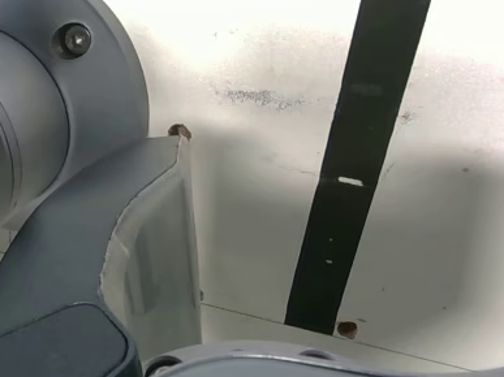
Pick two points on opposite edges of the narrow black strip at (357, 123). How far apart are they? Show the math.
Actual size ≈ 2.0 cm
Edges: (333, 117), (391, 133)
Size in pixels = √((391 − 333)² + (133 − 117)²) = 60 px
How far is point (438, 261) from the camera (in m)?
0.184
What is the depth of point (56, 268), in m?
0.082
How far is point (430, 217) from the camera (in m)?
0.178
